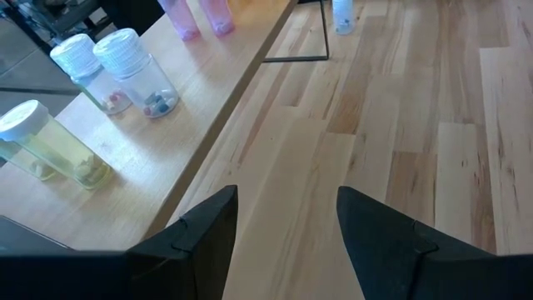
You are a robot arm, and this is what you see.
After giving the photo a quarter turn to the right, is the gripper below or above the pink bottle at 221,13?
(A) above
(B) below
B
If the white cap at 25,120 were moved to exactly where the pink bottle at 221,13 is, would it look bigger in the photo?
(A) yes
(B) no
B
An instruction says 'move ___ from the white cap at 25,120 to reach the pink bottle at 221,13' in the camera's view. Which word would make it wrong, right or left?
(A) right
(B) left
B
